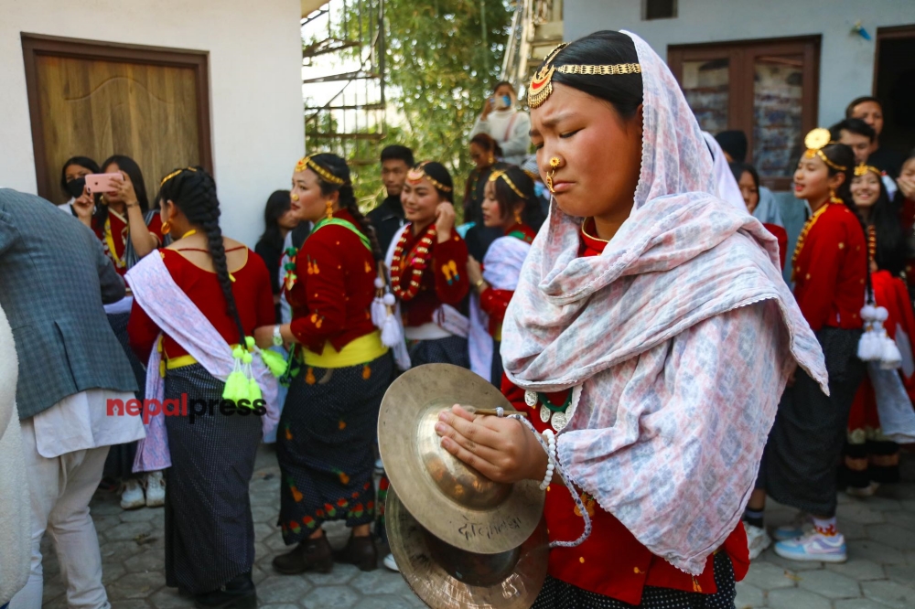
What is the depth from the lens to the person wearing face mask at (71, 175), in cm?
487.1
